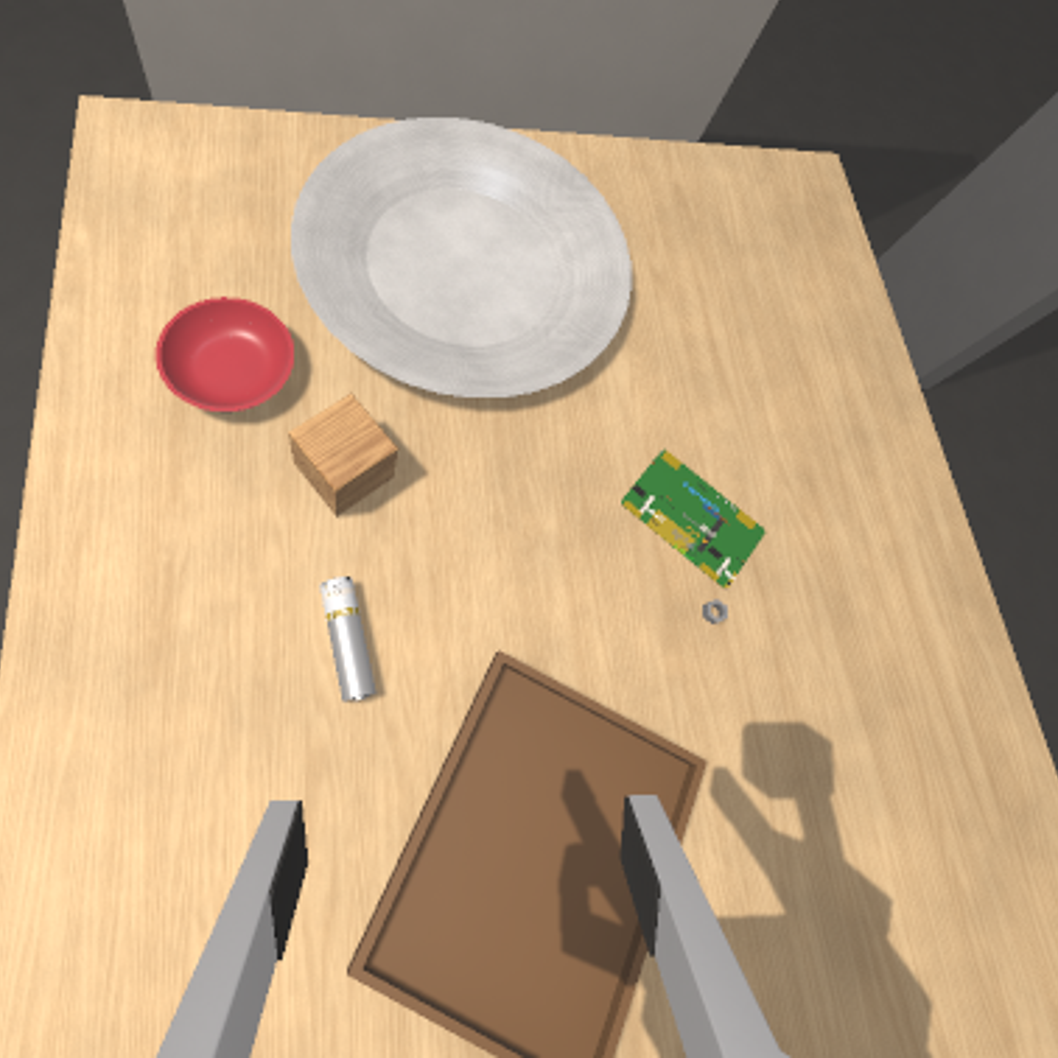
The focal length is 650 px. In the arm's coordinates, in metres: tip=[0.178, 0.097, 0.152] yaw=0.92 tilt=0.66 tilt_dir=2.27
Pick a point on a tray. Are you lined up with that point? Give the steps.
Tray: pixel (524, 874)
Spot straight below the gripper: (389, 779)
Gap right in the picture ≈ 0.071 m
Gap up in the picture ≈ -0.047 m
Picture right, in the arm's axes = (cos(yaw), sin(yaw)) = (cos(0.92), sin(0.92)) = (0.606, 0.796)
Picture up, in the arm's axes = (-sin(yaw), cos(yaw)) = (-0.796, 0.606)
Move = gap right · picture right + gap up · picture up = 0.071 · (0.606, 0.796) + (-0.047) · (-0.796, 0.606) = (0.080, 0.028) m
New position = tip + move = (0.178, 0.097) + (0.080, 0.028) = (0.258, 0.125) m
Distance to move = √(0.080² + 0.028²) = 0.085 m
Lined up (within 0.02 m)? 0.085 ≥ 0.02, so no
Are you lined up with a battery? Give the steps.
Battery: pixel (348, 639)
Spot straight below the gripper: (389, 779)
Gap right in the picture ≈ -0.025 m
Gap up in the picture ≈ 0.070 m
Picture right, in the arm's axes = (cos(yaw), sin(yaw)) = (cos(0.92), sin(0.92)) = (0.606, 0.796)
Picture up, in the arm's axes = (-sin(yaw), cos(yaw)) = (-0.796, 0.606)
Move = gap right · picture right + gap up · picture up = -0.025 · (0.606, 0.796) + 0.070 · (-0.796, 0.606) = (-0.071, 0.023) m
New position = tip + move = (0.178, 0.097) + (-0.071, 0.023) = (0.107, 0.120) m
Distance to move = √((-0.071)² + 0.023²) = 0.075 m
Lined up (within 0.02 m)? 0.075 ≥ 0.02, so no
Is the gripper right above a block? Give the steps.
Block: pixel (342, 454)
Spot straight below the gripper: (389, 779)
Gap right in the picture ≈ -0.032 m
Gap up in the picture ≈ 0.167 m
Picture right, in the arm's axes = (cos(yaw), sin(yaw)) = (cos(0.92), sin(0.92)) = (0.606, 0.796)
Picture up, in the arm's axes = (-sin(yaw), cos(yaw)) = (-0.796, 0.606)
Move = gap right · picture right + gap up · picture up = -0.032 · (0.606, 0.796) + 0.167 · (-0.796, 0.606) = (-0.152, 0.076) m
New position = tip + move = (0.178, 0.097) + (-0.152, 0.076) = (0.026, 0.173) m
Distance to move = √((-0.152)² + 0.076²) = 0.170 m
Lined up (within 0.02 m)? 0.170 ≥ 0.02, so no
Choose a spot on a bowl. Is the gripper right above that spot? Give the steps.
Bowl: pixel (225, 354)
Spot straight below the gripper: (389, 779)
Gap right in the picture ≈ -0.107 m
Gap up in the picture ≈ 0.250 m
Picture right, in the arm's axes = (cos(yaw), sin(yaw)) = (cos(0.92), sin(0.92)) = (0.606, 0.796)
Picture up, in the arm's axes = (-sin(yaw), cos(yaw)) = (-0.796, 0.606)
Move = gap right · picture right + gap up · picture up = -0.107 · (0.606, 0.796) + 0.250 · (-0.796, 0.606) = (-0.264, 0.066) m
New position = tip + move = (0.178, 0.097) + (-0.264, 0.066) = (-0.086, 0.163) m
Distance to move = √((-0.264)² + 0.066²) = 0.272 m
Lined up (within 0.02 m)? 0.272 ≥ 0.02, so no
